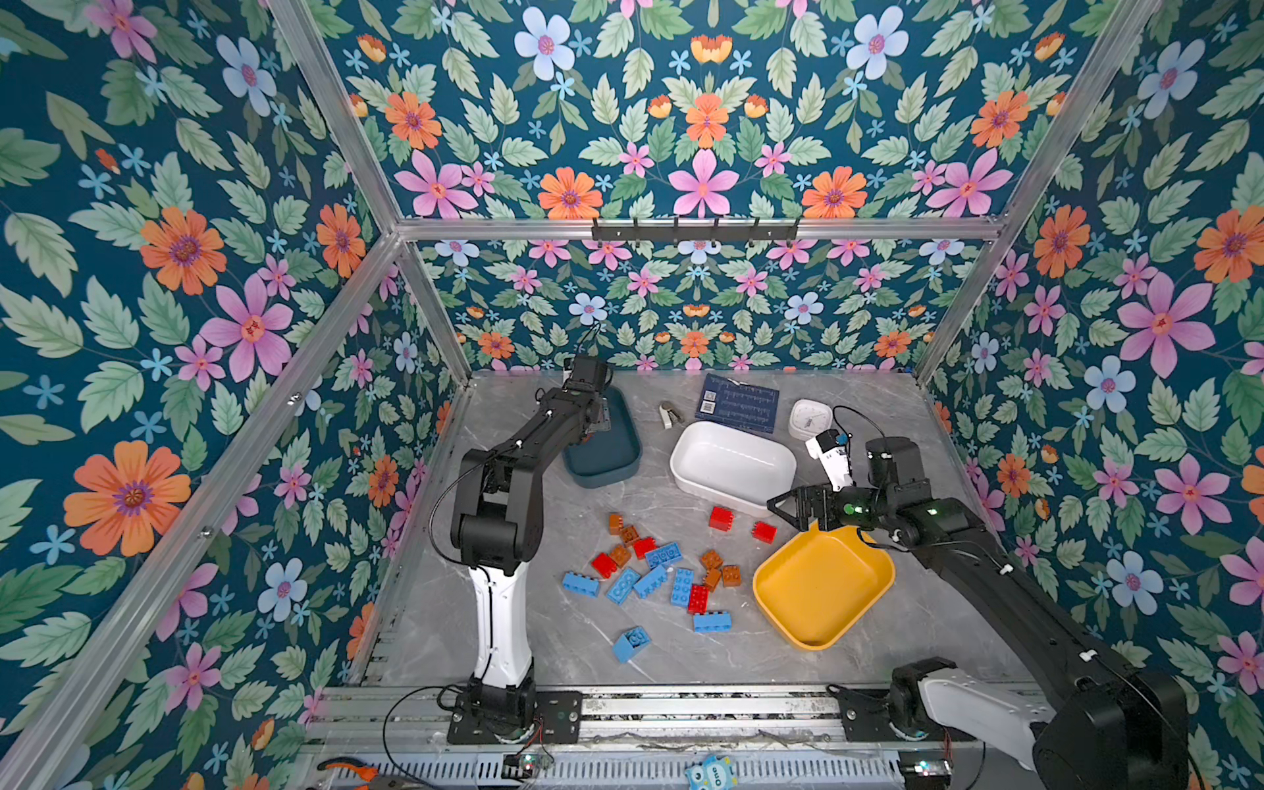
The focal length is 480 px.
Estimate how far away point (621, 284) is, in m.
1.067
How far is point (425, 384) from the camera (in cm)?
110.5
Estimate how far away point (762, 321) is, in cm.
114.7
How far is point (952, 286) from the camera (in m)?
1.078
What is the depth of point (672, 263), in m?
1.030
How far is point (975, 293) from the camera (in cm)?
104.2
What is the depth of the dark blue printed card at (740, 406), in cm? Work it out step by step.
Edges: (701, 397), (780, 415)
Actual span: about 19.0 cm
Apparent span = sqrt((780 - 701)^2 + (415 - 397)^2) = 81 px
Distance from the camera = focal length * actual span / apparent span = 480 * 19.0 / 81 = 112.6 cm
